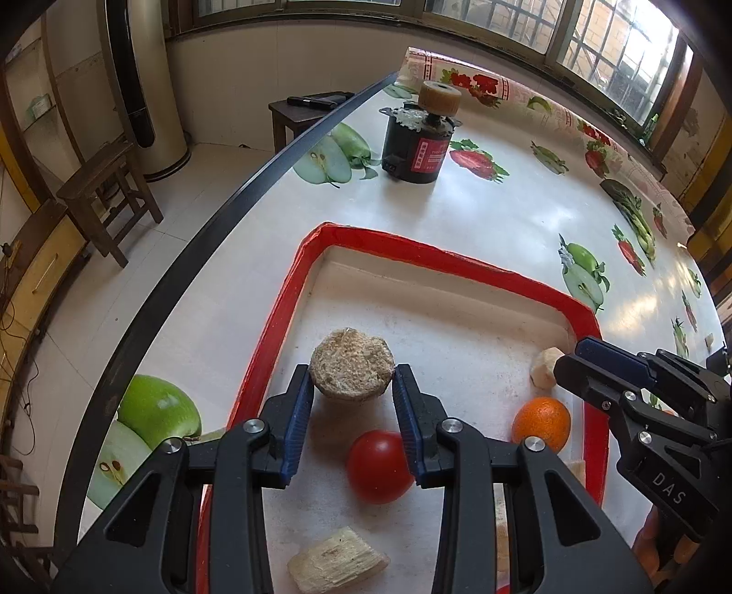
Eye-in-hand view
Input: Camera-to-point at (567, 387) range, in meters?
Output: About 0.11 meters.
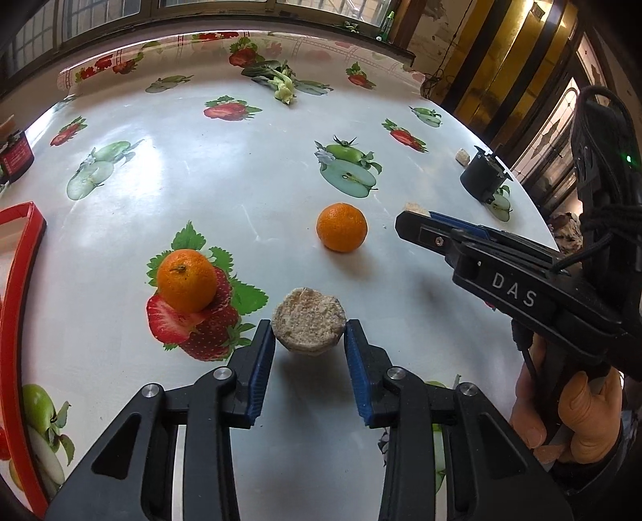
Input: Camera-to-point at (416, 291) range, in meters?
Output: About 0.18 meters.
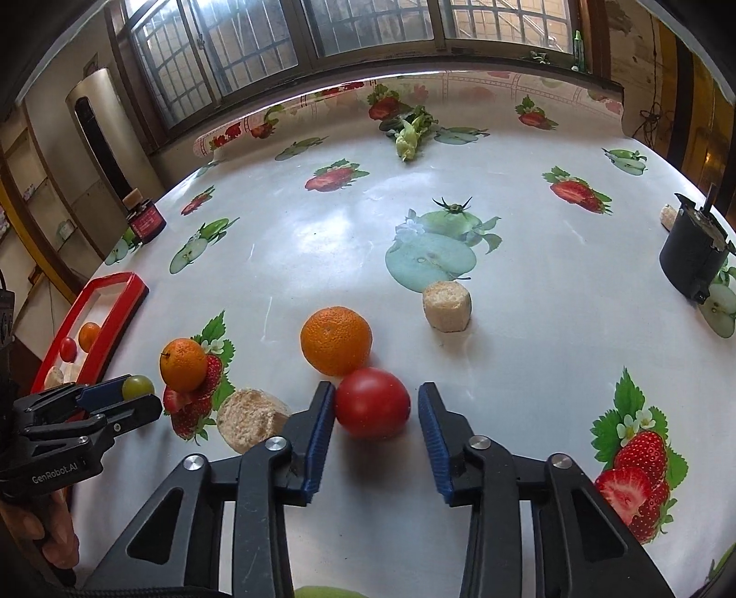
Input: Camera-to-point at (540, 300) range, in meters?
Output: About 0.15 meters.
